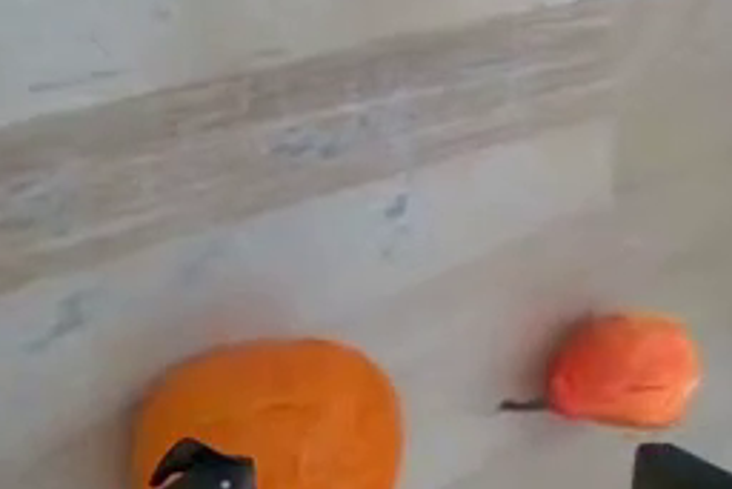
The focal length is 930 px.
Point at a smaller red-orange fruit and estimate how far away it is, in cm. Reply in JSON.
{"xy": [624, 367], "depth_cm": 20.1}
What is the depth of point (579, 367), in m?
0.203
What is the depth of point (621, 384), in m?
0.201
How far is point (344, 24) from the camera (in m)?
0.156
